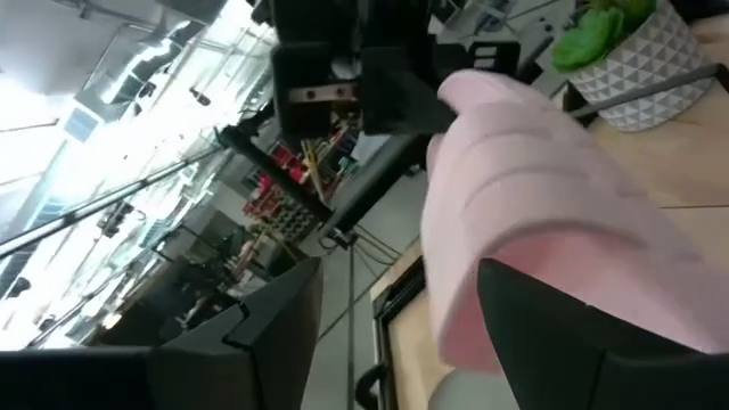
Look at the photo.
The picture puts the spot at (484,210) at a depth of 0.14 m.
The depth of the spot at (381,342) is 0.68 m.
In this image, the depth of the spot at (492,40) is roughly 0.29 m.
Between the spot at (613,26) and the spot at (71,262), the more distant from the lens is the spot at (71,262).
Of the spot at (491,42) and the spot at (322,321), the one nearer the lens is the spot at (491,42).
